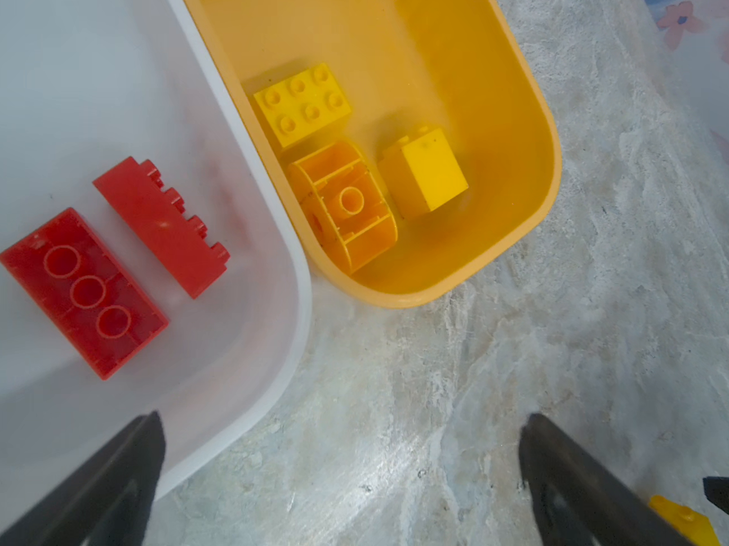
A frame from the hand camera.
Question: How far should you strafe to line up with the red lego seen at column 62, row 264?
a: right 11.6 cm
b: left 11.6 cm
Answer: b

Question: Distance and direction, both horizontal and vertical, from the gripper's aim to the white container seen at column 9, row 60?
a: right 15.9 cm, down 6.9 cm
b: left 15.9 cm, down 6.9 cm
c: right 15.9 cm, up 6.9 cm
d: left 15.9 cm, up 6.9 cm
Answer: d

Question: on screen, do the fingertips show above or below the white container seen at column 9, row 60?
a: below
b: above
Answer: a

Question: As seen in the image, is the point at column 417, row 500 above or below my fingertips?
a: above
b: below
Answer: b

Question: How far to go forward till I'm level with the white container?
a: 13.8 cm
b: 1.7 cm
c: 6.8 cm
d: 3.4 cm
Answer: a

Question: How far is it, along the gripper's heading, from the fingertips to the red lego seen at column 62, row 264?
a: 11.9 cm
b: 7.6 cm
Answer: b

